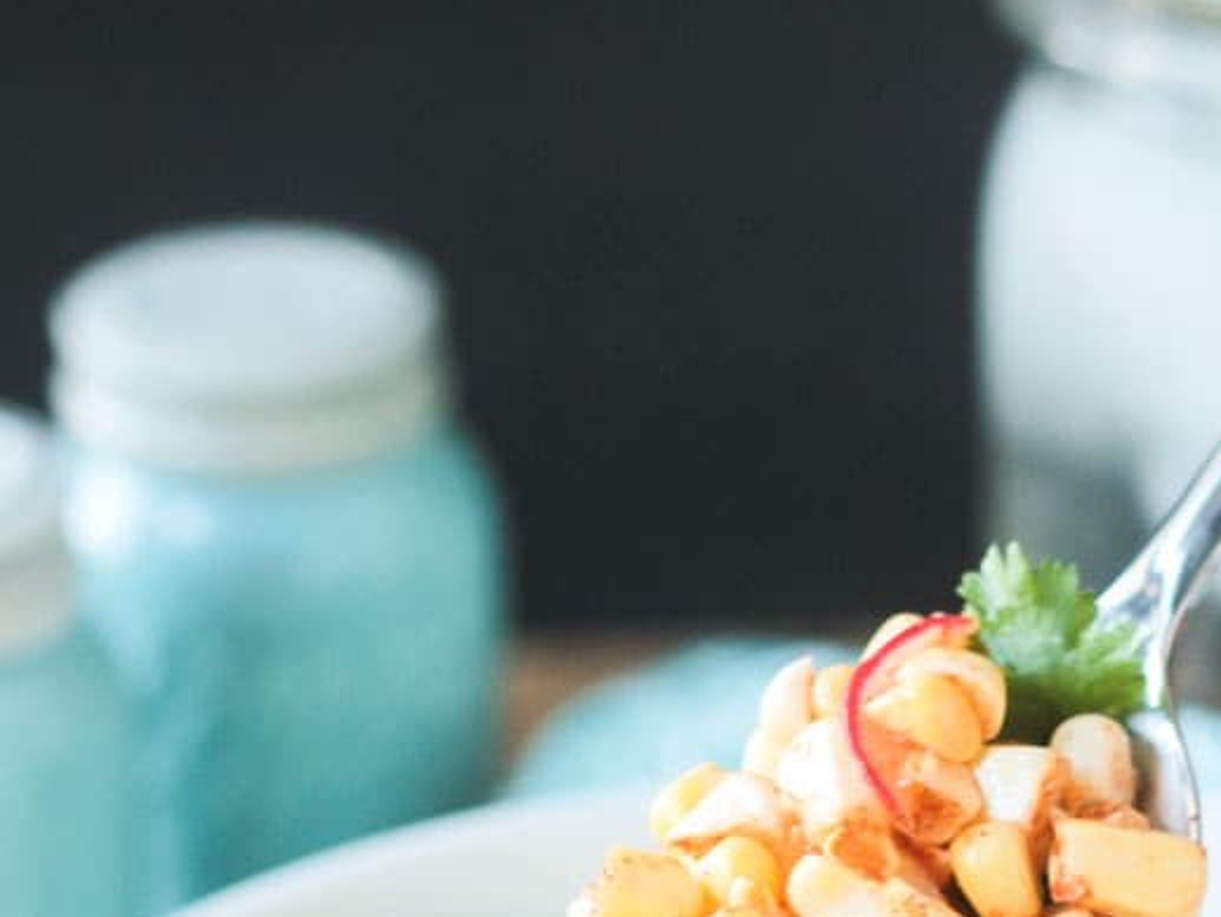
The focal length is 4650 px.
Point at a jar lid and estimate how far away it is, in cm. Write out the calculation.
Position in the image: (251, 347)
Endpoints: (57, 357), (444, 340)
Span in pixels = √((444 - 57)² + (357 - 340)²) = 387 px
Actual span ≈ 4.4 cm
Distance from the camera = focal length × actual span / span in pixels = 4650 × 4.4 / 387 = 52.9 cm
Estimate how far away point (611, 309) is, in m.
0.66
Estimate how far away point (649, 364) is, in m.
0.67
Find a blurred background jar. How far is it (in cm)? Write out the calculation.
Position in the image: (279, 543)
Endpoints: (234, 225), (321, 845)
Span in pixels = √((321 - 234)² + (845 - 225)²) = 626 px
Actual span ≈ 7.2 cm
Distance from the camera = focal length × actual span / span in pixels = 4650 × 7.2 / 626 = 53.5 cm
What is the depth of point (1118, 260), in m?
0.53
